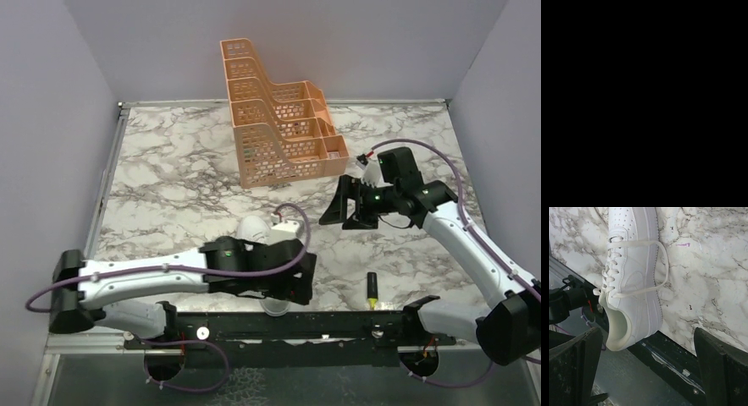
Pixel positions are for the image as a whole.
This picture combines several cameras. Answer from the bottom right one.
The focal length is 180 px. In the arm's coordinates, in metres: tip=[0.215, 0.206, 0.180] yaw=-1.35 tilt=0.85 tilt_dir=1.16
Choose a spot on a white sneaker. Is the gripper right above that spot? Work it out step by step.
White sneaker: at (636, 277)
Going straight down, the gripper lands at: (728, 285)
Offset right in the picture ≈ -0.129 m
Offset up in the picture ≈ 0.002 m
Picture right, in the arm's axes = (cos(yaw), sin(yaw)) = (cos(-1.35), sin(-1.35)) = (0.219, -0.976)
Picture up, in the arm's axes = (-sin(yaw), cos(yaw)) = (0.976, 0.219)
Move = offset right × picture right + offset up × picture up = -0.129 × (0.219, -0.976) + 0.002 × (0.976, 0.219) = (-0.026, 0.126) m
Goal = tip + move = (0.215, 0.206) + (-0.026, 0.126) = (0.189, 0.332) m
Distance to move = √((-0.026)² + 0.126²) = 0.129 m
Lined up (within 0.02 m)? 0.129 ≥ 0.02, so no
